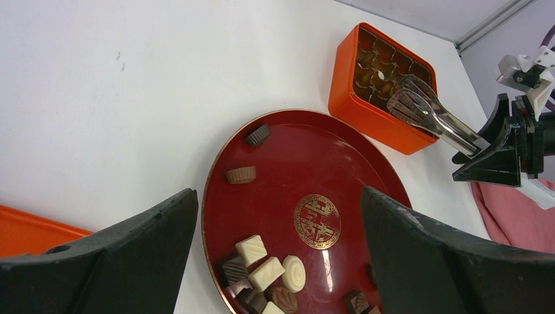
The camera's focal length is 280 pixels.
With respect to the fingers, the orange gridded box at (370,52) is located on the right.
From the fingertips, the nearer of the red plate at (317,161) and the chocolate at (278,294) is the chocolate.
The distance separating the round emblem from the fingertips is nine inches.
Along the tool axis, the orange gridded box at (370,52) sits beyond the tool tip by fifteen inches.
